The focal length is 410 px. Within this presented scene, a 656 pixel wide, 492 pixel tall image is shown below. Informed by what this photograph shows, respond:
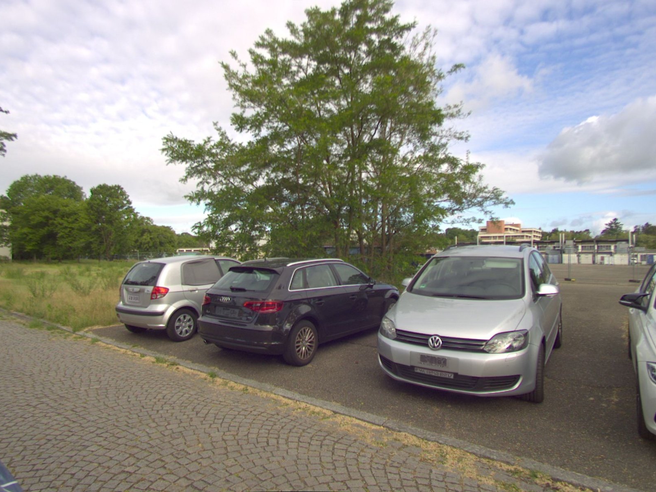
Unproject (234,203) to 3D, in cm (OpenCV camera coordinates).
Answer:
(-257, -114, 1105)

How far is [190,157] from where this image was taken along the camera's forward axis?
11.5 m

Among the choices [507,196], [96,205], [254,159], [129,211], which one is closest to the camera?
[254,159]

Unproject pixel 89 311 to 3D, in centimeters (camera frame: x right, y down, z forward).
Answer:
(-548, 147, 906)

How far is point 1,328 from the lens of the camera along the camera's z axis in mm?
8535

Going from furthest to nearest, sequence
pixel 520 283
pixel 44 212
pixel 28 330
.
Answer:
pixel 44 212 → pixel 28 330 → pixel 520 283

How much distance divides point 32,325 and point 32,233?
6591 centimetres

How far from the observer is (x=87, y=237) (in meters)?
57.8

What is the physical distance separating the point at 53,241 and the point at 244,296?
74261mm

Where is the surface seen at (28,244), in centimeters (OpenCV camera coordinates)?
(-4793, -25, 6240)

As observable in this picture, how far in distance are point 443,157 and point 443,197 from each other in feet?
8.39

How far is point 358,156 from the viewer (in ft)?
43.8

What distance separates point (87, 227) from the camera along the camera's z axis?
53165 millimetres

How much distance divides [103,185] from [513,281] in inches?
2464

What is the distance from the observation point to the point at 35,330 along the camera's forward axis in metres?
8.46

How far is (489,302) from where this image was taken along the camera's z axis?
15.0 ft

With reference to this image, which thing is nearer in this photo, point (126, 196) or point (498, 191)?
point (498, 191)

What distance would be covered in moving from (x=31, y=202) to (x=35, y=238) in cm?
600

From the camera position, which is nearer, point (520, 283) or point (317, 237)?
point (520, 283)

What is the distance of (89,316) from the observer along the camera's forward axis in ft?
29.3

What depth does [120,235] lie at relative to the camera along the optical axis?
53.7m

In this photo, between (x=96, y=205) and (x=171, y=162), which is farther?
(x=96, y=205)

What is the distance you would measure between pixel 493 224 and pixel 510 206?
1.04 meters
